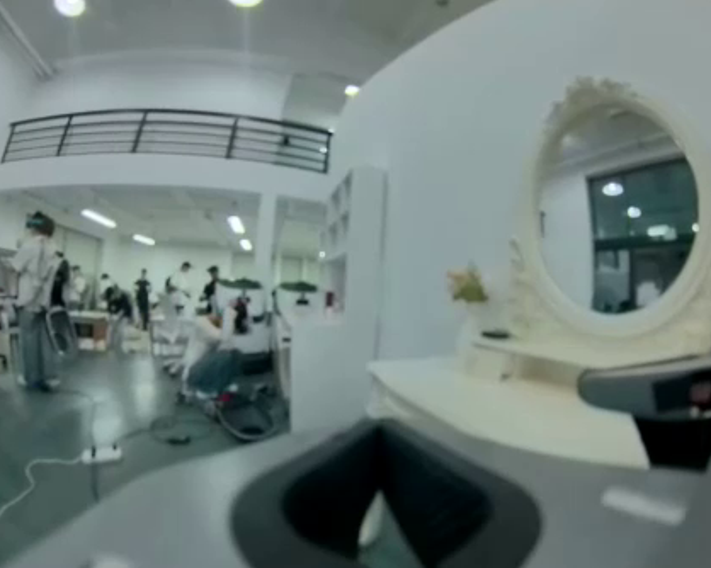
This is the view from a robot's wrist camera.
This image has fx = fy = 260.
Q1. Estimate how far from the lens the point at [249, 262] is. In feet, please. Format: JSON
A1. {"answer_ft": 16.2}

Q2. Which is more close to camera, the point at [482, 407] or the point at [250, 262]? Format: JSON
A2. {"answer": "point at [482, 407]"}

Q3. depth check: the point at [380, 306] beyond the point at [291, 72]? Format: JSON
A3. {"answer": false}

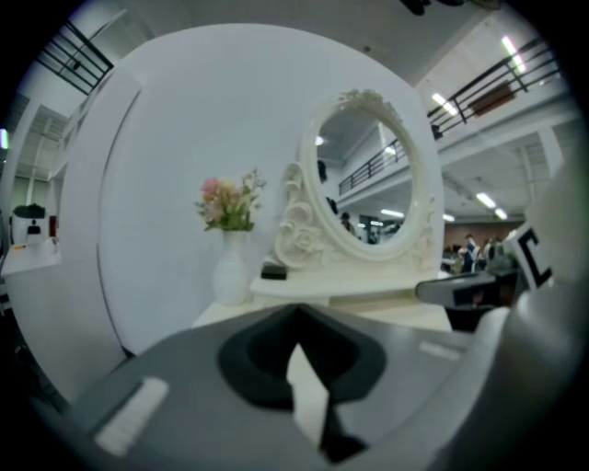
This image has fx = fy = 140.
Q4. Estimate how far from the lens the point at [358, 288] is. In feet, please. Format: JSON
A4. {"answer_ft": 1.0}

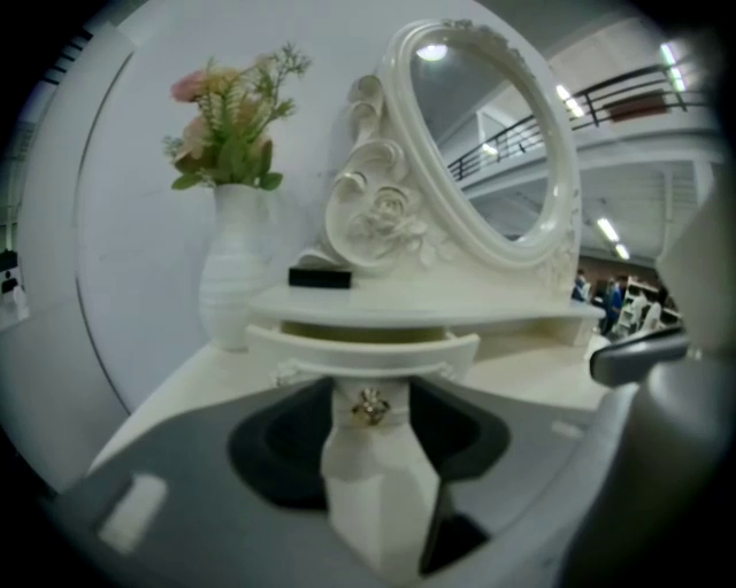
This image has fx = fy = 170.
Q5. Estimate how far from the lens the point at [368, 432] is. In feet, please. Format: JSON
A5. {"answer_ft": 0.3}

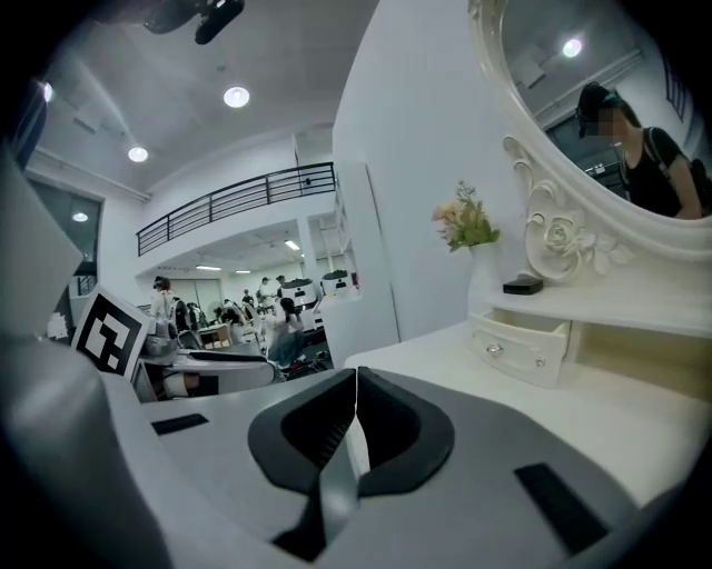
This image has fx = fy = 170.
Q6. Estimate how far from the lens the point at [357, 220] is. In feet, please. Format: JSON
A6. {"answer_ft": 4.1}

